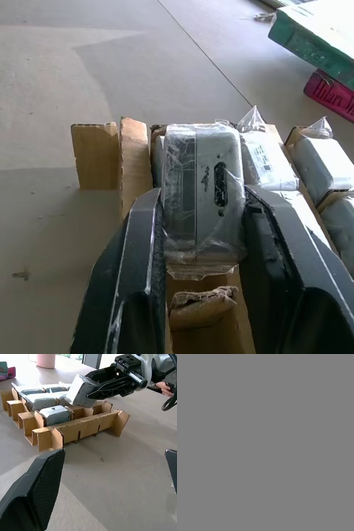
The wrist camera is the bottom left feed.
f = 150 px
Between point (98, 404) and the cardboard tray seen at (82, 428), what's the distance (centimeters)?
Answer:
8.7
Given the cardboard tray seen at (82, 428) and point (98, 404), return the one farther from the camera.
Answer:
point (98, 404)
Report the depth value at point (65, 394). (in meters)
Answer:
0.267
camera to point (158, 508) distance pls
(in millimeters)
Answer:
171
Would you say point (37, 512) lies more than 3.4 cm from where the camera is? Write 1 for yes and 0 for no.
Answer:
1
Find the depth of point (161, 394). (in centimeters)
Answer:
64.9
